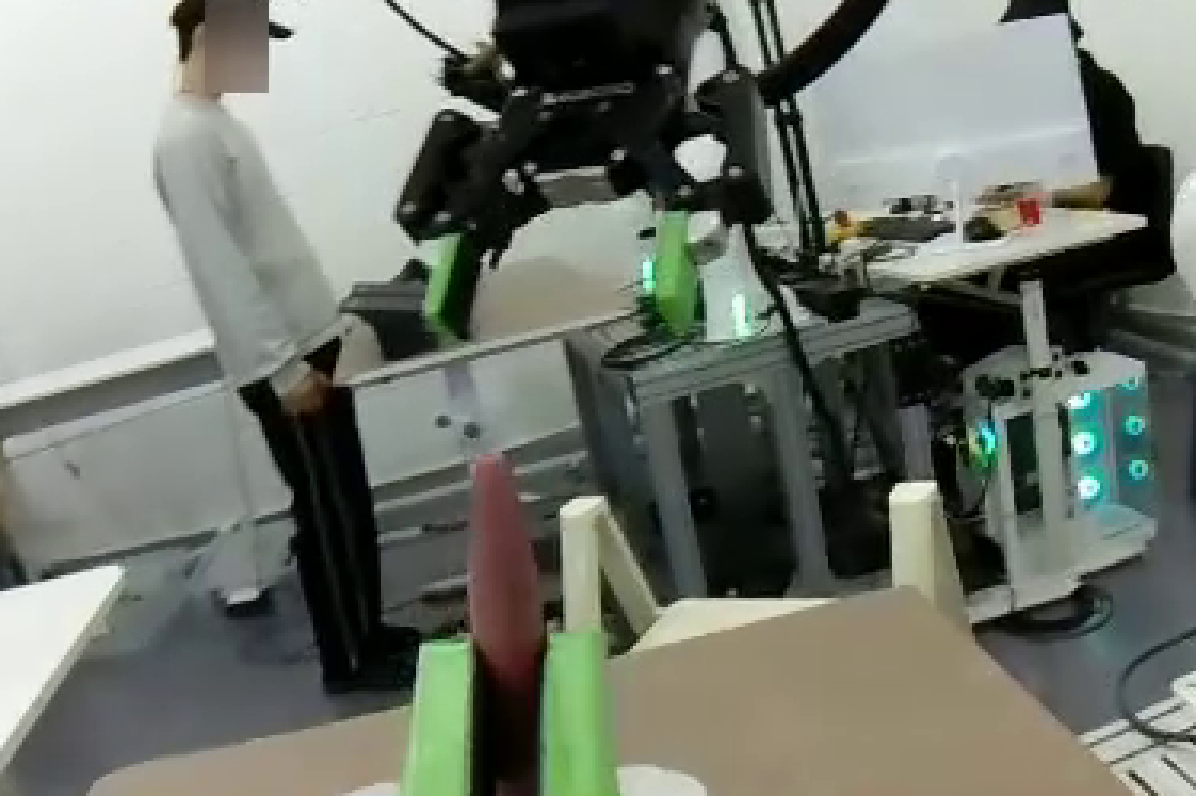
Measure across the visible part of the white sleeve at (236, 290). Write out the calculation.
Physical span ≈ 57.3 cm
Edge pixels: (177, 136), (275, 390)
Span in pixels = √((275 - 177)² + (390 - 136)²) = 272 px
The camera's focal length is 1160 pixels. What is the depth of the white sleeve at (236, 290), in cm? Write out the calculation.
Depth = focal length · physical span / span in pixels = 1160 · 57.3 / 272 = 244.4 cm
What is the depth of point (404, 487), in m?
4.074
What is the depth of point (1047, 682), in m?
2.080
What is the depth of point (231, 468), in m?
3.920
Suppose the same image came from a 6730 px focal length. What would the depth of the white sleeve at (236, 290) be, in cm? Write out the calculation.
Depth = focal length · physical span / span in pixels = 6730 · 57.3 / 272 = 1417.8 cm
